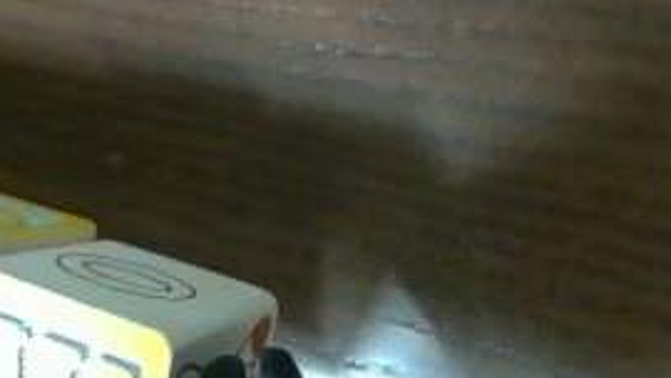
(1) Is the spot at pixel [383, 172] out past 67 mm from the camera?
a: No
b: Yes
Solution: b: Yes
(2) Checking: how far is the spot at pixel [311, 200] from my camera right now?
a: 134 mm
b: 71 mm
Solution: a: 134 mm
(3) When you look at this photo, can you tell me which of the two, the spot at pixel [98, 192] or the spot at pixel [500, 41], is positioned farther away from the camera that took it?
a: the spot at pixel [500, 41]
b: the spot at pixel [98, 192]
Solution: b: the spot at pixel [98, 192]
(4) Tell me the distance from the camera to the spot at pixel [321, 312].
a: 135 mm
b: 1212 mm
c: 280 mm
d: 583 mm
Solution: a: 135 mm
